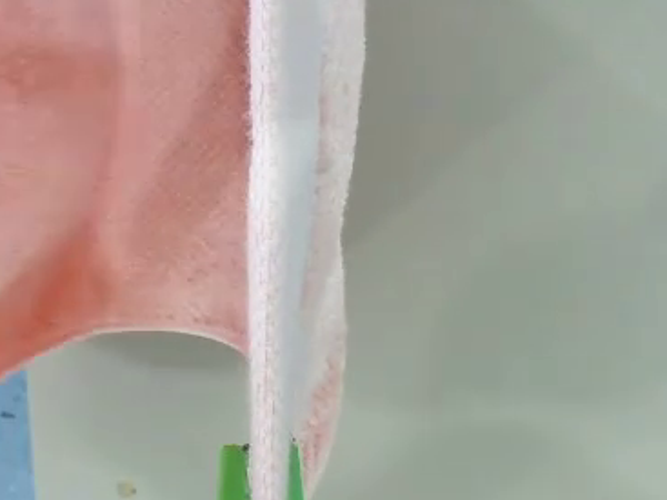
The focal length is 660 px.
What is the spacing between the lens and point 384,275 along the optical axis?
0.500 m

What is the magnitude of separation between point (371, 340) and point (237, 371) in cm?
11.3

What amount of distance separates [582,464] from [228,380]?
300 mm

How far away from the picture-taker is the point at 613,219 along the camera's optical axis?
1.539ft

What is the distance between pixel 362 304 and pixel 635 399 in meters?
0.232

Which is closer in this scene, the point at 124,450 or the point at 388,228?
the point at 388,228

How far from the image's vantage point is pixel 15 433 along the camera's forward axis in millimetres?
1589

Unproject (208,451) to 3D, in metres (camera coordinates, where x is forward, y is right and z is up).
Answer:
(0.537, -0.106, -0.172)

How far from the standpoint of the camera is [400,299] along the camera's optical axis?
50.0 centimetres

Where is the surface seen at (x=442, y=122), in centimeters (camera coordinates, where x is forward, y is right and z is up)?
(48.2, 8.2, 9.5)

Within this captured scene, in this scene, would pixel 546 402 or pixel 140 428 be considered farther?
pixel 140 428

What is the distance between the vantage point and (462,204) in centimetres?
48.6

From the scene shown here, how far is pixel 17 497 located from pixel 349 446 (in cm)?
152.0

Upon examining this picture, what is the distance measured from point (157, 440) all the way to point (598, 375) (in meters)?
0.374

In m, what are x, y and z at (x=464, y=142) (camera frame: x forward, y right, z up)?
(0.481, 0.098, 0.080)

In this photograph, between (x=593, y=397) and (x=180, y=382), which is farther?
(x=180, y=382)

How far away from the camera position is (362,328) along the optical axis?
506mm

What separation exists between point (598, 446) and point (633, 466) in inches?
1.49

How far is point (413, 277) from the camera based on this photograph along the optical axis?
1.630 ft

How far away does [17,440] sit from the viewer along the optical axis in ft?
5.227

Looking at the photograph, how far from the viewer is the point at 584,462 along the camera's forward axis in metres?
0.490
